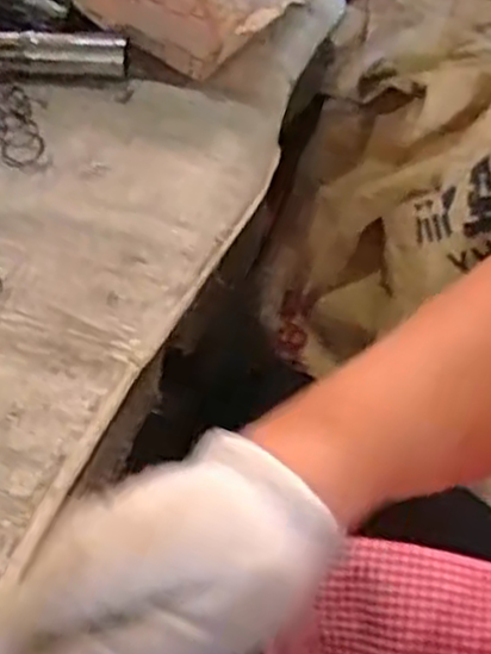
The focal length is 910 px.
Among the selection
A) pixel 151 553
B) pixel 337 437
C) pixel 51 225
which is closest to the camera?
pixel 151 553

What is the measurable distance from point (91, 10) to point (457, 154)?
0.279 metres

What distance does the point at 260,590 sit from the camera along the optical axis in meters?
0.253

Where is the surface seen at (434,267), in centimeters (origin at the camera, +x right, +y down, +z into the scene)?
(14.9, -4.8, 74.2)

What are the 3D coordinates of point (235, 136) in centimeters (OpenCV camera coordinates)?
(-0.7, -11.6, 55.0)

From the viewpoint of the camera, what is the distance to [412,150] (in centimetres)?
70.4

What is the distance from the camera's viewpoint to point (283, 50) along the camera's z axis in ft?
2.064

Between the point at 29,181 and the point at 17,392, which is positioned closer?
the point at 17,392

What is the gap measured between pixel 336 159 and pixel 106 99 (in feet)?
0.705

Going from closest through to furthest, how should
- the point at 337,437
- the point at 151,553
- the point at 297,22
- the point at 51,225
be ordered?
the point at 151,553 < the point at 337,437 < the point at 51,225 < the point at 297,22

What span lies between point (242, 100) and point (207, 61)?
0.107ft

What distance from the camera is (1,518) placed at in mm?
375

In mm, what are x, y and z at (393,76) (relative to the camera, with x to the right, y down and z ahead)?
(117, -200, 735)

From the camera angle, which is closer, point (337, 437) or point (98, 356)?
point (337, 437)

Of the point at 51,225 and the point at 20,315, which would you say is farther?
the point at 51,225

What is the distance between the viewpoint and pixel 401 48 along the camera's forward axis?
73.1 centimetres

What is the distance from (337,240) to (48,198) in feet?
0.849

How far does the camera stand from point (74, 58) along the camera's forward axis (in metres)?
0.576

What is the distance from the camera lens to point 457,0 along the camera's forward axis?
70.2cm

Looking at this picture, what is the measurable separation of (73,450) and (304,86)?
0.433 metres

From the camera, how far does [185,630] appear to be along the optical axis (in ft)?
0.794

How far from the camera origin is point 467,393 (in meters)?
0.319

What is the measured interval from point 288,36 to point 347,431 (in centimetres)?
42.1
